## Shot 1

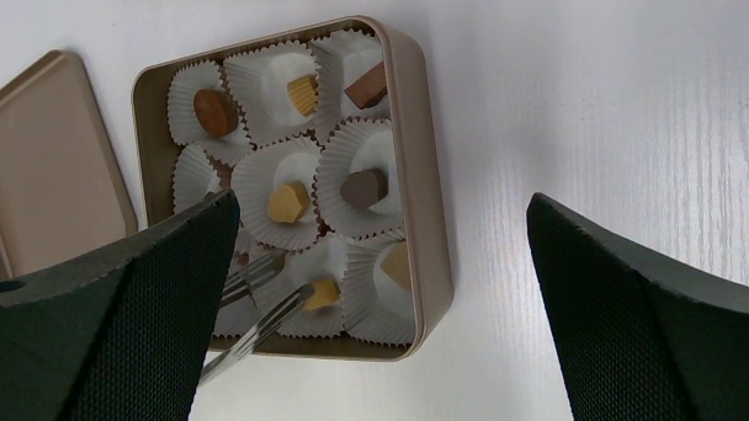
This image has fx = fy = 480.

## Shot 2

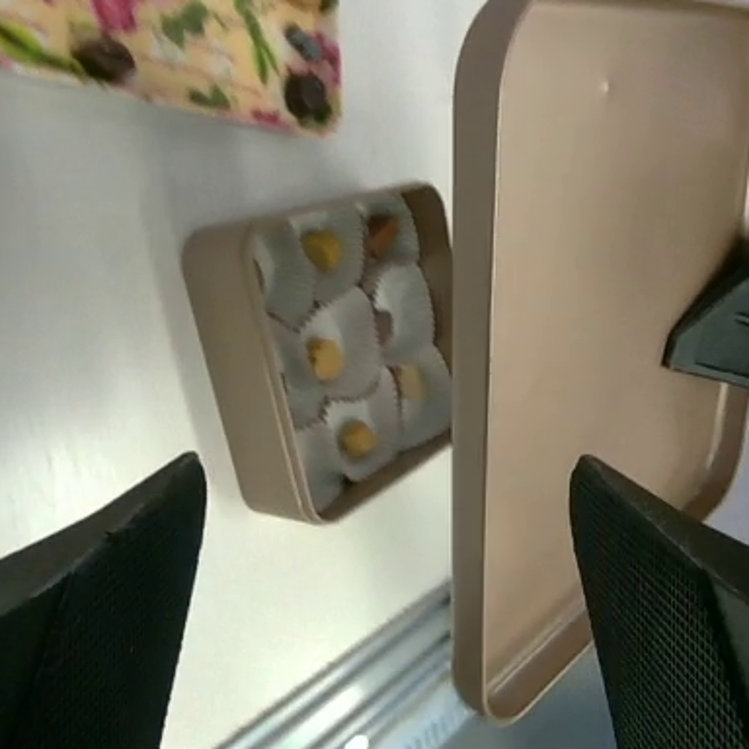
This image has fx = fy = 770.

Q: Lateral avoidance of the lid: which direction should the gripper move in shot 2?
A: left
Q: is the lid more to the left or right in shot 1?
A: left
